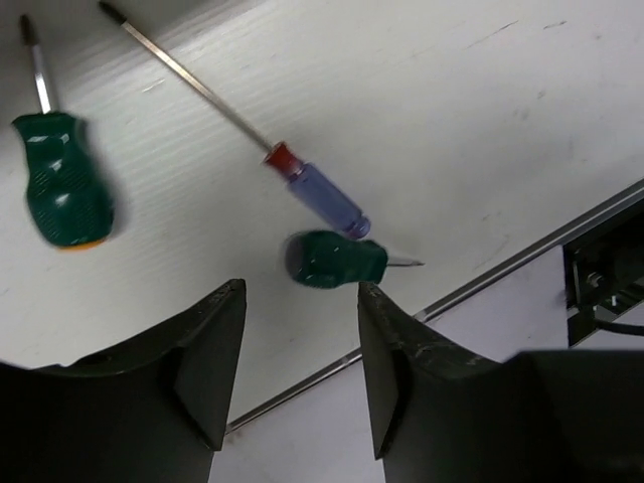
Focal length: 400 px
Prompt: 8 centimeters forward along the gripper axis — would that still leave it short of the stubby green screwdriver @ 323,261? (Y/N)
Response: N

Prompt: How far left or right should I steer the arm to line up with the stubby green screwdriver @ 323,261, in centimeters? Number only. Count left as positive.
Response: -1.0

